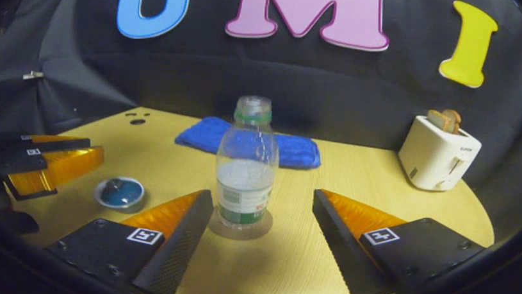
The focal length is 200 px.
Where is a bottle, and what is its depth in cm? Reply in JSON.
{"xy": [246, 152], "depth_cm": 18.3}
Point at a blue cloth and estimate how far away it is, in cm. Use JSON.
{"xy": [201, 137], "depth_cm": 49.9}
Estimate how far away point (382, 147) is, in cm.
56.9
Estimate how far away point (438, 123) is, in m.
0.371
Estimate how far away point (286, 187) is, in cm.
38.3
